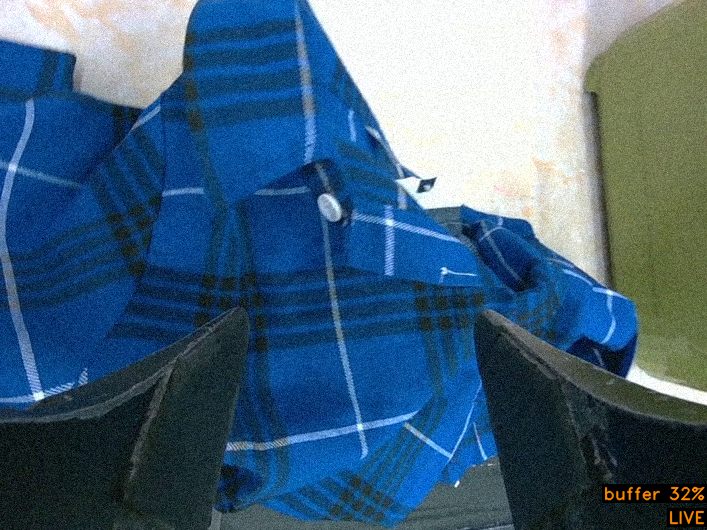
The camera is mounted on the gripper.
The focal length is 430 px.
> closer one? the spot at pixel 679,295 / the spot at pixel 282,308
Of the spot at pixel 679,295 and the spot at pixel 282,308, the lower depth value goes to the spot at pixel 282,308.
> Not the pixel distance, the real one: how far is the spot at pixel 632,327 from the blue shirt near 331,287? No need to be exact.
The estimated distance from the blue shirt near 331,287 to the spot at pixel 632,327 is 22 centimeters.
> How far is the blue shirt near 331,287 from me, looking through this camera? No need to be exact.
The blue shirt near 331,287 appears at a camera distance of 23 centimeters.
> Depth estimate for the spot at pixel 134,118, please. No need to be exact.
The distance from the camera to the spot at pixel 134,118 comes out to 25 centimeters.
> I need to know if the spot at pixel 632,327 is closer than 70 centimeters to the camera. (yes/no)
yes
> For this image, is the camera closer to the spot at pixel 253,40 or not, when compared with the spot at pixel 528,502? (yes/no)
no
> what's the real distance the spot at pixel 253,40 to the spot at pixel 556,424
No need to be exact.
The 3D distance between the spot at pixel 253,40 and the spot at pixel 556,424 comes to 17 centimeters.
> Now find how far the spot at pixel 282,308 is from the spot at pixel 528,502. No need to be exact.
Going straight from the spot at pixel 528,502 to the spot at pixel 282,308 covers 15 centimeters.
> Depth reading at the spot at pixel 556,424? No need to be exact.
The spot at pixel 556,424 sits 9 centimeters from the camera.
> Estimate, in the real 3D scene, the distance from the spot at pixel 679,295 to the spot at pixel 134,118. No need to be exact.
The spot at pixel 679,295 and the spot at pixel 134,118 are 43 centimeters apart.
